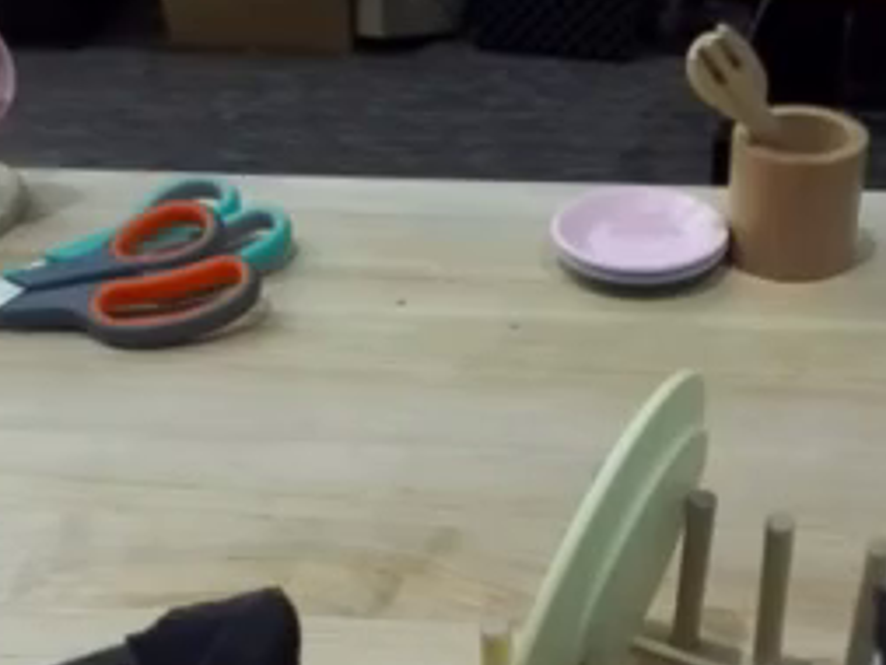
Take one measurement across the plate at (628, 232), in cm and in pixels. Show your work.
Real size ≈ 7.8 cm
Edges: (551, 231), (726, 231)
Size in pixels = 726 - 551 = 175 px
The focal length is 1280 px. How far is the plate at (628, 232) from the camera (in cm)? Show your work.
Depth = focal length * real size / size in pixels = 1280 * 7.8 / 175 = 57.1 cm
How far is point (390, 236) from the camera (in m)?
0.601
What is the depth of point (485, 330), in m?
0.539
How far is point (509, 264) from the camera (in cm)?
58.1
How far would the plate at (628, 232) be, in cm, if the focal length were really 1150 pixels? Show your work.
Depth = focal length * real size / size in pixels = 1150 * 7.8 / 175 = 51.3 cm
